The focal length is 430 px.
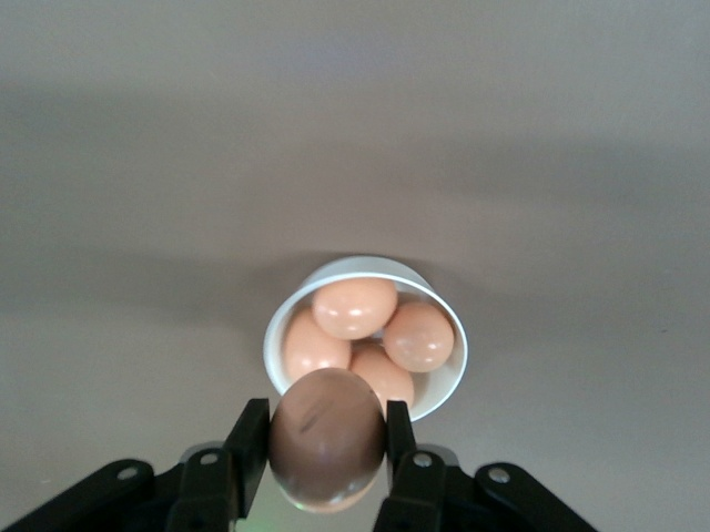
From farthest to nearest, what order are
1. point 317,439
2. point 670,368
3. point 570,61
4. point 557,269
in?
point 670,368, point 557,269, point 570,61, point 317,439

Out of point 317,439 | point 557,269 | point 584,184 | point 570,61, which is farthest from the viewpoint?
point 557,269

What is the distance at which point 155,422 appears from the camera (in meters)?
0.341

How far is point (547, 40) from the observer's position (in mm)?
213

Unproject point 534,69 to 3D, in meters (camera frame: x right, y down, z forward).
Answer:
(0.091, -0.102, 0.219)

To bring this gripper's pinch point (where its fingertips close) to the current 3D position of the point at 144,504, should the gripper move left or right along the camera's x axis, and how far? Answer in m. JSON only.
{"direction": "left", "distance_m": 0.041}

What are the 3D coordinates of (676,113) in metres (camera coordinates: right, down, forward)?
(0.170, -0.083, 0.227)

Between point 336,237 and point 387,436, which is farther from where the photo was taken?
point 336,237

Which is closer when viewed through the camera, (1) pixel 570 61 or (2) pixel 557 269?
(1) pixel 570 61

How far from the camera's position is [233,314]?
292 millimetres

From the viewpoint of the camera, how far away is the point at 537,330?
11.51 inches

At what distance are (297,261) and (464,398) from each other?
16.3 centimetres

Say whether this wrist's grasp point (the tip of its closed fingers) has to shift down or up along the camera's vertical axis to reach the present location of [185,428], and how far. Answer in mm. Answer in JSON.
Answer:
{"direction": "down", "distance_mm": 70}

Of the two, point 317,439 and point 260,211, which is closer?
point 317,439

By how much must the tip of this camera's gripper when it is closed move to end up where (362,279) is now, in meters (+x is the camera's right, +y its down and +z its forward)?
(0.013, -0.053, 0.072)

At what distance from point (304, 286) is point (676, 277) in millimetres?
236

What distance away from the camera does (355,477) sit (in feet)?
0.432

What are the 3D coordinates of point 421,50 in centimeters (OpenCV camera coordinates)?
(3.2, -11.0, 21.6)

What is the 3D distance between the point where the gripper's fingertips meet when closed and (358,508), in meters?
0.277

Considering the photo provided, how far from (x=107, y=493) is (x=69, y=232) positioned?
0.219 meters

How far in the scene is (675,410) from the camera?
32.3 cm

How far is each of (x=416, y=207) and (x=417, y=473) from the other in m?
0.170

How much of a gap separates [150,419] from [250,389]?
0.091 metres

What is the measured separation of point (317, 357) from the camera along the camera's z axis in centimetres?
24.9

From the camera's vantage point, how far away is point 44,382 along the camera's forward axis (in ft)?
1.063

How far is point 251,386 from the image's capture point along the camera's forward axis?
12.64 inches

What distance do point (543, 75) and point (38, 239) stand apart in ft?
1.026
